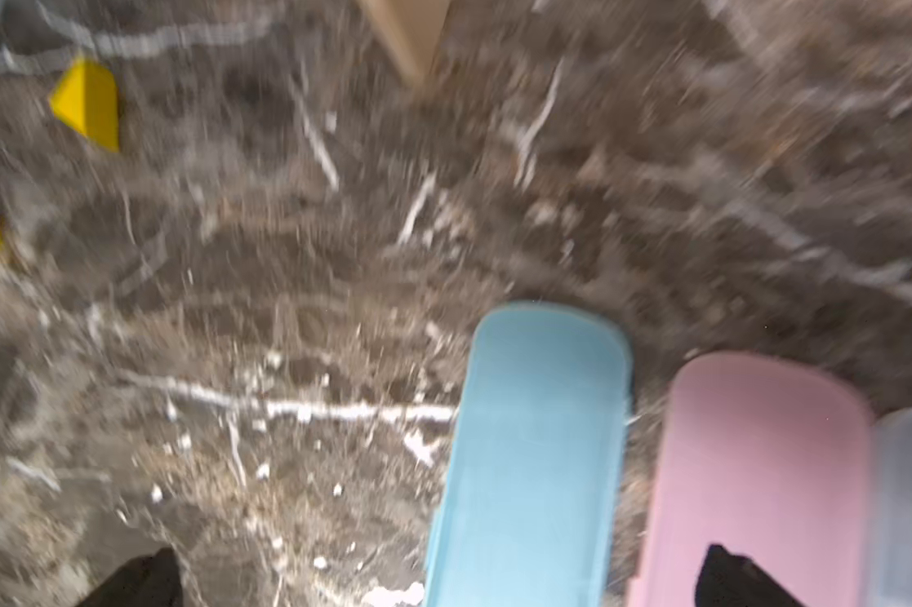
Q: Does the pink case at 762,463 lie on the left-hand or right-hand side of the gripper?
A: Right.
Q: Does the light blue case at 523,524 lie on the left-hand or right-hand side of the gripper?
A: Right.
Q: Still short of the pink case at 762,463 after the jaws advance 15 centimetres straight ahead? (Y/N)
A: N.
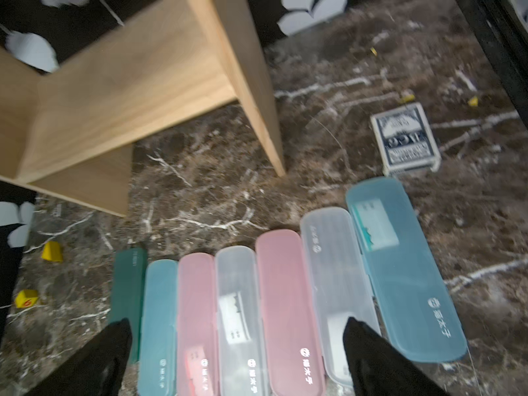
Q: Does the pink case at 293,348 lie on the left-hand or right-hand side of the gripper?
A: Right.
Q: Does the light blue case at 423,325 lie on the left-hand or right-hand side of the gripper?
A: Right.
Q: Still short of the light blue case at 423,325 after the jaws advance 30 centimetres straight ahead? (Y/N)
A: N.
